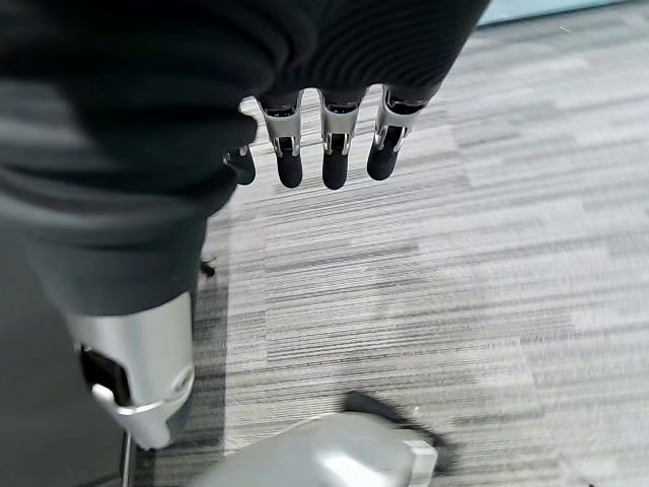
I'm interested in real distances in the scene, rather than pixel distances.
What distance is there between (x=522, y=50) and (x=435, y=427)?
86.5 cm

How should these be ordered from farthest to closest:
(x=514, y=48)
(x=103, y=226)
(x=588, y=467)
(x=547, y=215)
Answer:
(x=514, y=48), (x=547, y=215), (x=588, y=467), (x=103, y=226)

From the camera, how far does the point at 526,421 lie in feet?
1.63

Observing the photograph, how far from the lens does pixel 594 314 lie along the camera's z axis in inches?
20.97

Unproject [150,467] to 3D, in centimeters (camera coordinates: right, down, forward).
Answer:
(-28.4, 37.3, 57.2)

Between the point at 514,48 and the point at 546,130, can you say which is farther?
the point at 514,48

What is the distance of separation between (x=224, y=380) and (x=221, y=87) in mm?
621

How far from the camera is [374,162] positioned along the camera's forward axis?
154 mm

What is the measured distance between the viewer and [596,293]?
544 mm

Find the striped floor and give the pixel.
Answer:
(486, 263)

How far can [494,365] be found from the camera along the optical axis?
53.4 centimetres

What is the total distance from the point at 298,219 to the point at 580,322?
1.784 feet

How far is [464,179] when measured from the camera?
2.202ft

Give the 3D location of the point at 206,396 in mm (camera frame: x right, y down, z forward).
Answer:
(-193, 258, 601)

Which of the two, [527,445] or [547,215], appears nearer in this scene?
[527,445]

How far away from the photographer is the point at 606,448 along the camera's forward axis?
462mm

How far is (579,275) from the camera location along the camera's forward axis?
1.838ft

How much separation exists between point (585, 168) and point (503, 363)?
1.402 ft
